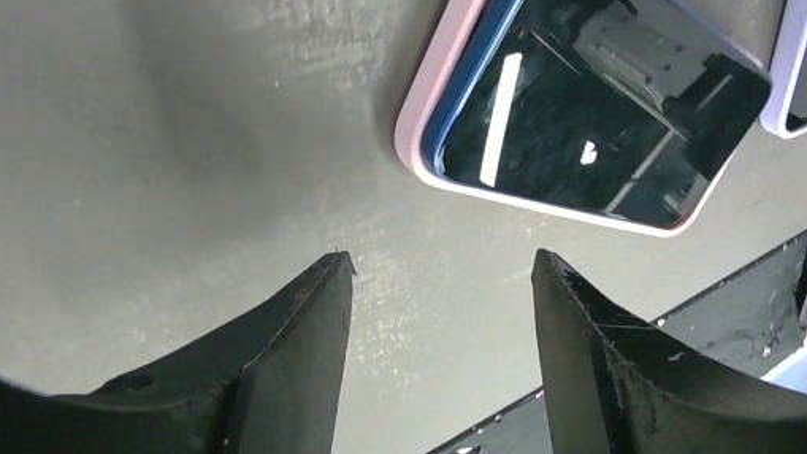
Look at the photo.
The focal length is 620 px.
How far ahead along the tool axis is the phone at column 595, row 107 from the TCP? Roughly 2.1 in ahead of the tips.
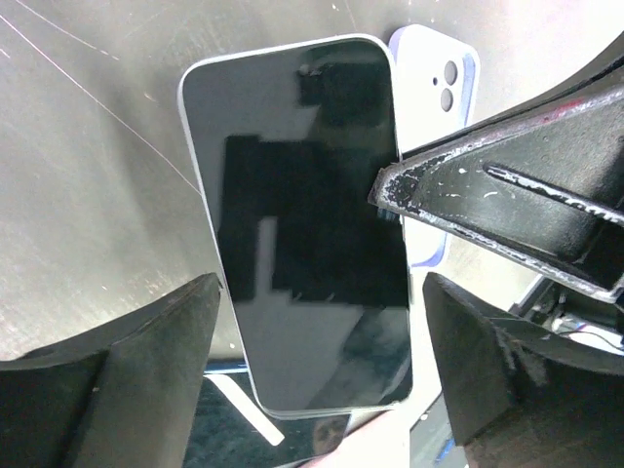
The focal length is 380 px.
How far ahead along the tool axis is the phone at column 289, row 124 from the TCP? Roughly 1.0 in ahead of the tips.
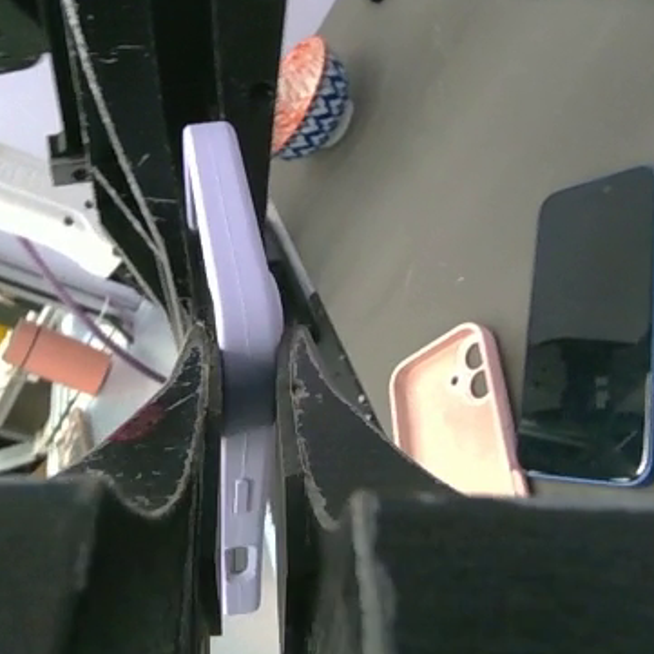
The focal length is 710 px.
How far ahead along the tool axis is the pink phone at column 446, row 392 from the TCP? Roughly 4.5 in ahead of the tips.
